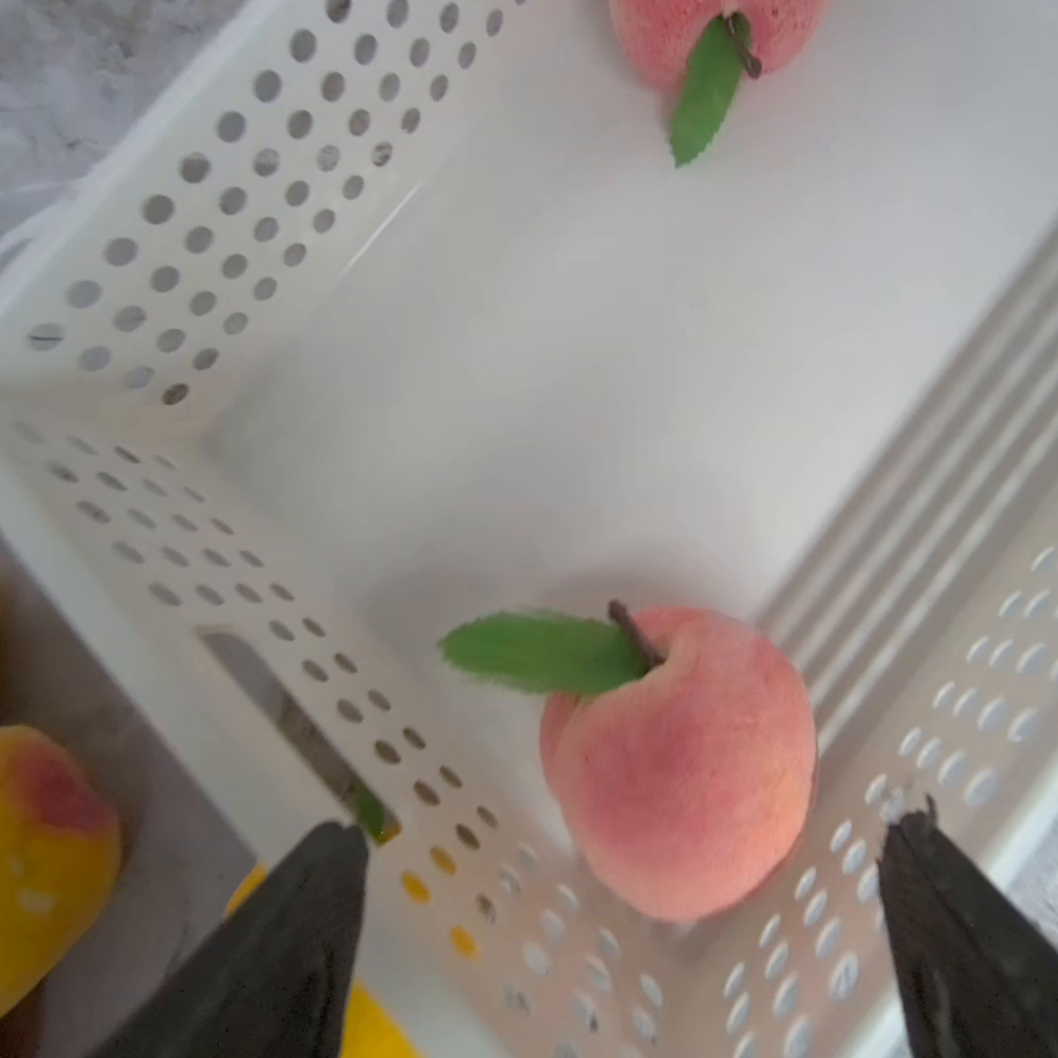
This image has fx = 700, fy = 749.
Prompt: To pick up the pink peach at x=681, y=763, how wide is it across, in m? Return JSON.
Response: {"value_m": 0.060}

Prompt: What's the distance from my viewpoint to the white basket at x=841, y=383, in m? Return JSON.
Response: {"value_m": 0.223}

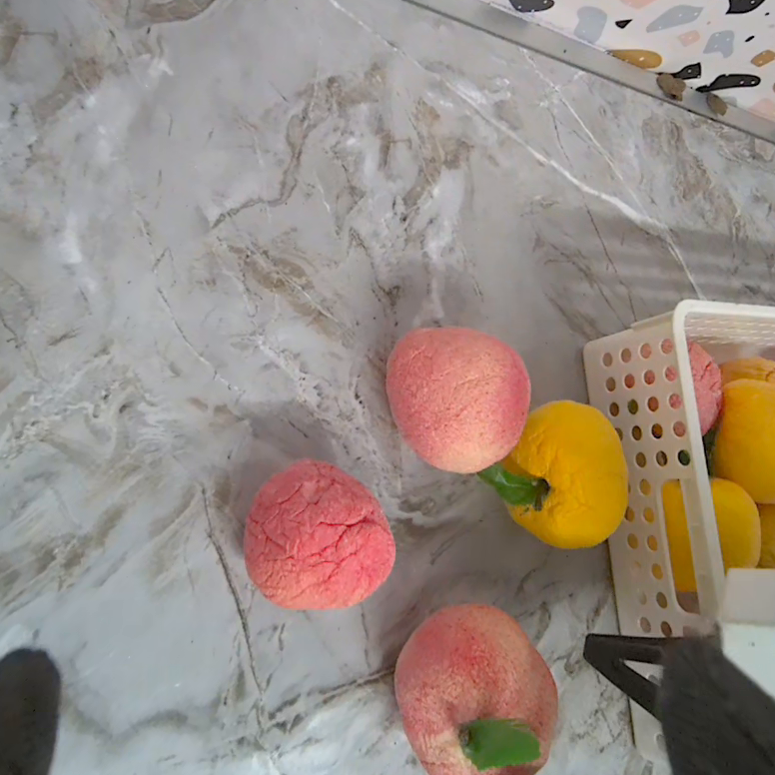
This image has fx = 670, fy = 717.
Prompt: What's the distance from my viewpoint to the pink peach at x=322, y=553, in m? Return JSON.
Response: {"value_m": 0.274}

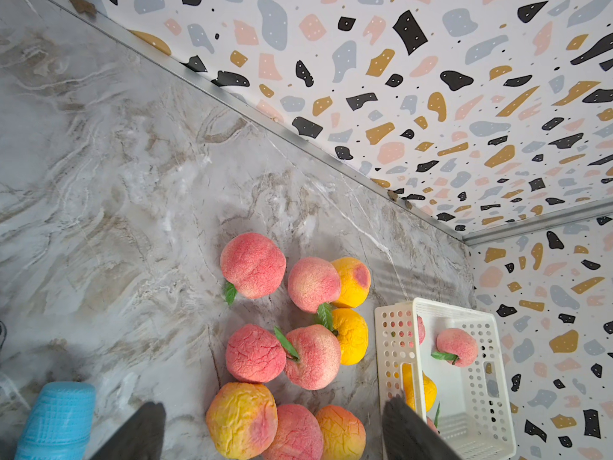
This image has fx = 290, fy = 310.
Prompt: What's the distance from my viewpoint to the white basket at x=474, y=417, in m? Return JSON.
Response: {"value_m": 0.621}

